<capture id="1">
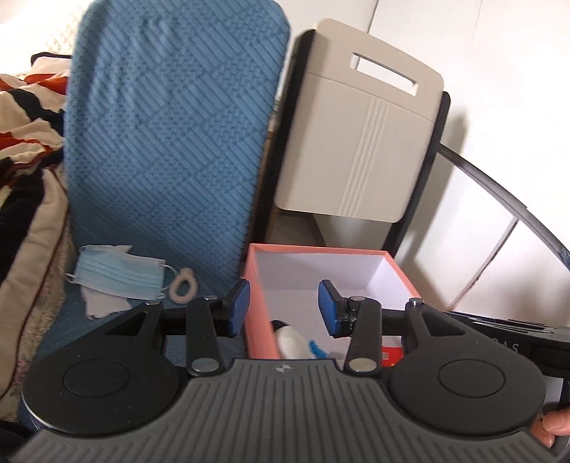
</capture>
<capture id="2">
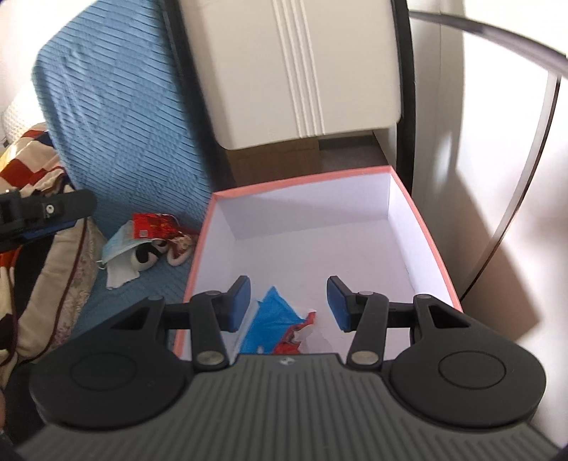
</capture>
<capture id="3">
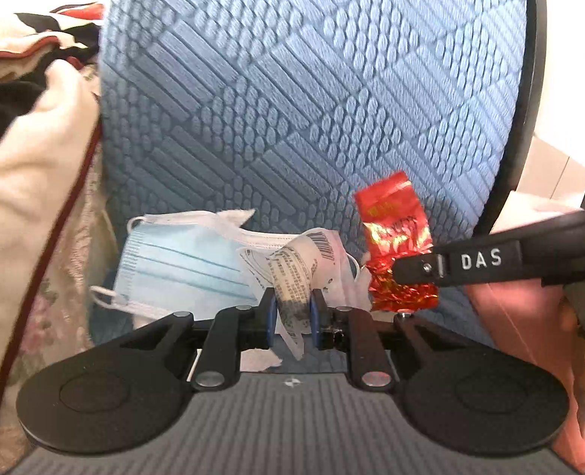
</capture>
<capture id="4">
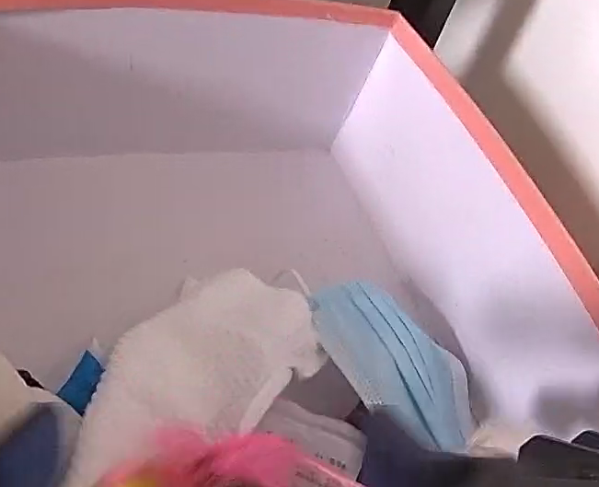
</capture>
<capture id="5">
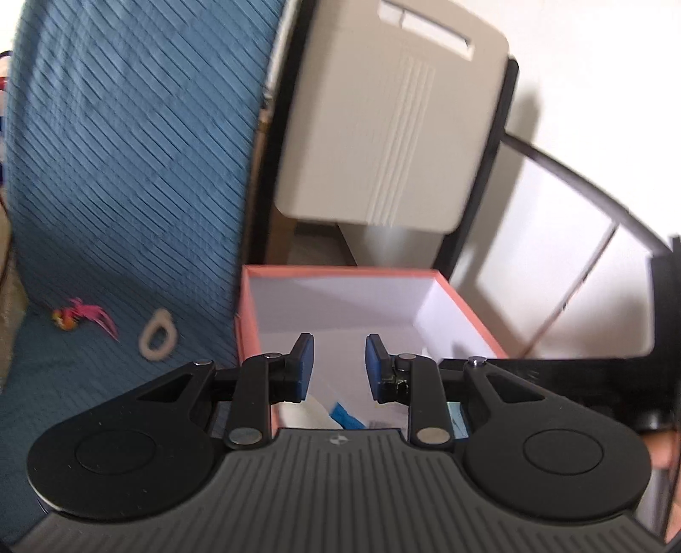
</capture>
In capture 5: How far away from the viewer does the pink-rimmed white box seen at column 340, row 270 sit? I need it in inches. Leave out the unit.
17.0
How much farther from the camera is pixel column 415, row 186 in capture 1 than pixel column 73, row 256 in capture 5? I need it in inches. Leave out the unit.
7.9
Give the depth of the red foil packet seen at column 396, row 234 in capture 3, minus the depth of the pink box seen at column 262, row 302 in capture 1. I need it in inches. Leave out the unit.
-6.2
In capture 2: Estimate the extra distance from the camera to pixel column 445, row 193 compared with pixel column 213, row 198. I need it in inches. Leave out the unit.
3.4
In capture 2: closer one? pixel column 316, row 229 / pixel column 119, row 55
pixel column 119, row 55
